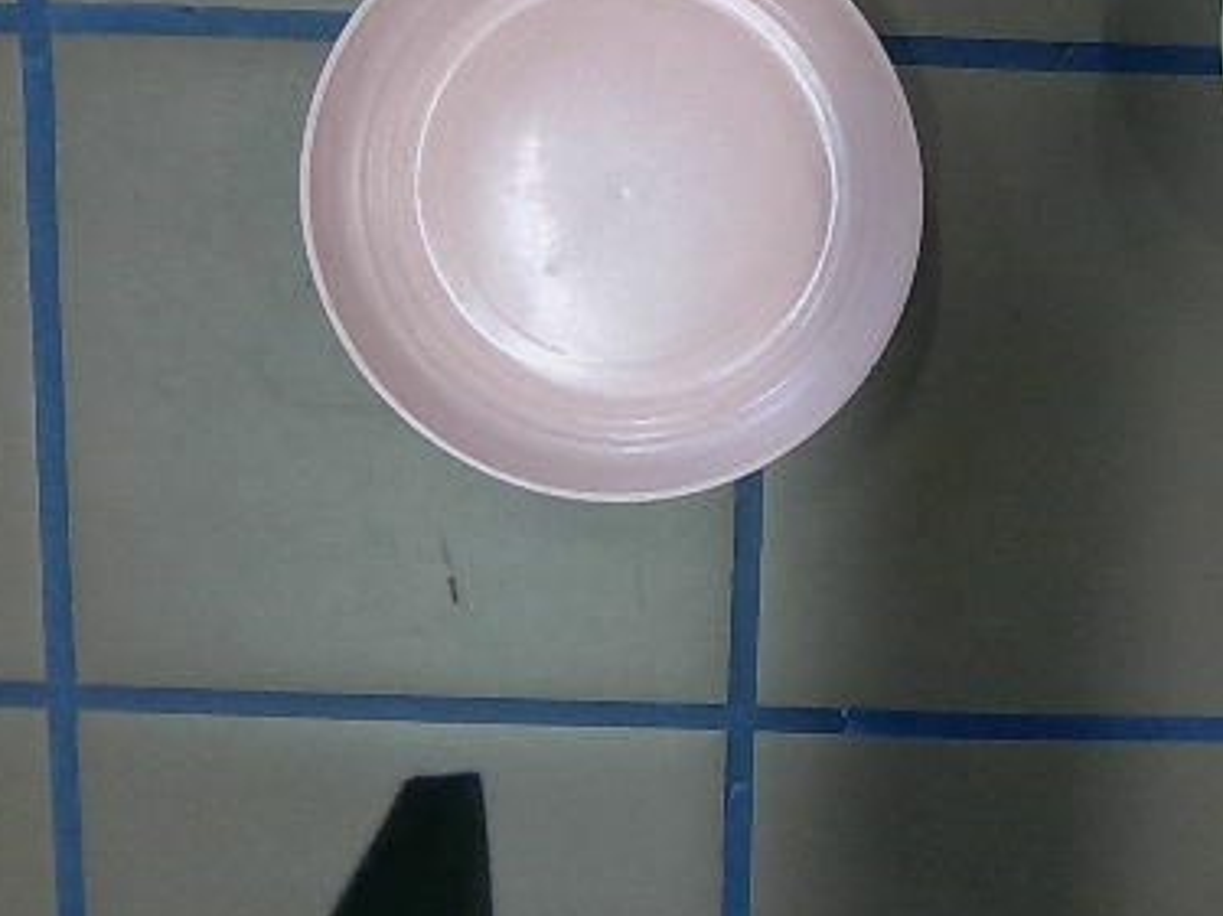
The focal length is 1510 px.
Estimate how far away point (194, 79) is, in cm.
50.6
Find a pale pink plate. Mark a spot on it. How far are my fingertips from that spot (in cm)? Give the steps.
Where the fingertips would meet: pixel (938, 799), depth ~ 16.0 cm
Pale pink plate: pixel (611, 161), depth ~ 50.9 cm
Ahead = object depth - fingertip depth = 50.9 - 16.0 = 34.9 cm
Right of the fingertips ~ -8.3 cm
Down from the fingertips ~ -9.0 cm
Total distance = sqrt(ahead**2 + right**2 + down**2) = sqrt(34.9**2 + (-8.3)**2 + (-9.0)**2) = 37.0 cm
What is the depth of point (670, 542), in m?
0.535
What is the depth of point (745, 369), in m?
0.519
